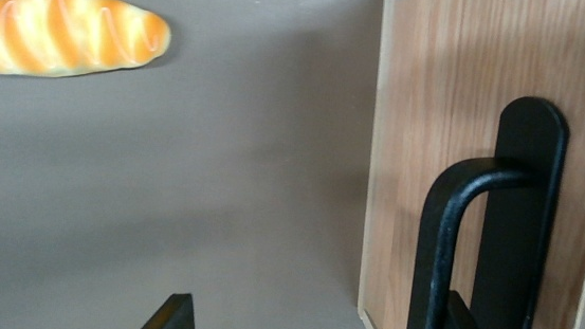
(1) Tell me whether the handle bar at (439,237) is left or right of the end effector.
Solution: right
(2) Give me the range from the camera to the handle bar at (439,237). [inches]
Solution: 5.2
(3) Up or down from the gripper's aim in the wrist cam: how far to the handle bar at (439,237), in inches? Count up as positive.
Solution: +1.1
